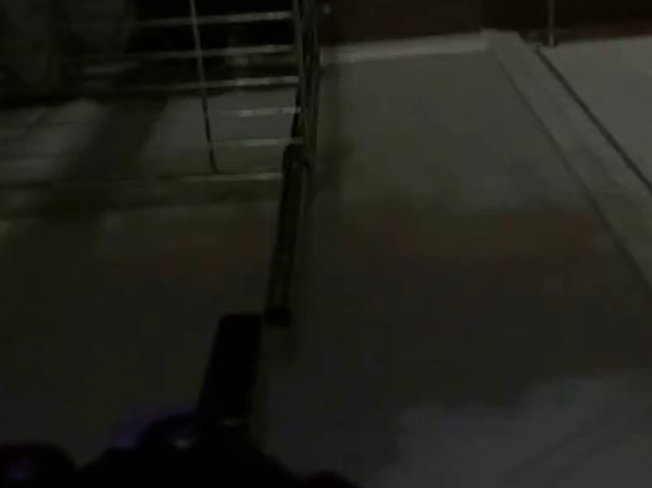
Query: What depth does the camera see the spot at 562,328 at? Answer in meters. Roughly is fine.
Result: about 0.64 meters
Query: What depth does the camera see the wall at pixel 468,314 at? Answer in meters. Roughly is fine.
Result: about 0.67 meters
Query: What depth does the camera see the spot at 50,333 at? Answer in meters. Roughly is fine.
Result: about 0.69 meters
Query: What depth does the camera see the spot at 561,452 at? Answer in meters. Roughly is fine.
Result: about 0.52 meters
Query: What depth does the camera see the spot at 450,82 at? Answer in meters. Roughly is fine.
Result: about 1.18 meters
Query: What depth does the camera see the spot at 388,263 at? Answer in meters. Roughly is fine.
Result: about 0.75 meters
